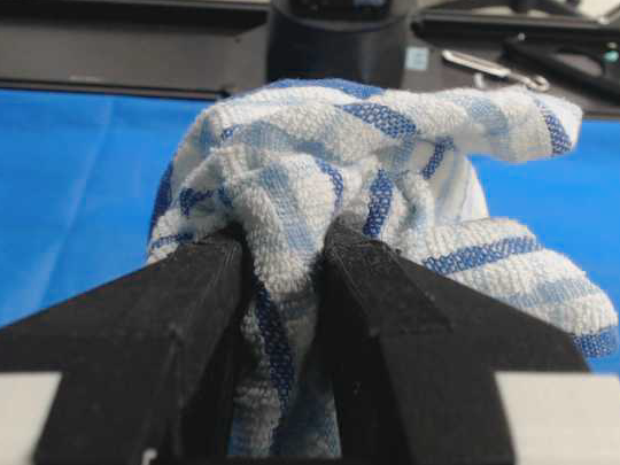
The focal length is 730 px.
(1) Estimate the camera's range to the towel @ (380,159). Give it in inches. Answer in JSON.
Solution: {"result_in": 5.6}
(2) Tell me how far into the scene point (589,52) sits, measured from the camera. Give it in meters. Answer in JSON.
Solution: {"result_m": 0.784}
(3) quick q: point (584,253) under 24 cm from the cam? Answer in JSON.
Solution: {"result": false}
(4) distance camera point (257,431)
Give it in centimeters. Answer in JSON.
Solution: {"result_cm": 12.5}
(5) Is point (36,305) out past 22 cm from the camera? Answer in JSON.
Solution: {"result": false}
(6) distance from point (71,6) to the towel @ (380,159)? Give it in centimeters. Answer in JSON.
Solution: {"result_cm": 74.6}
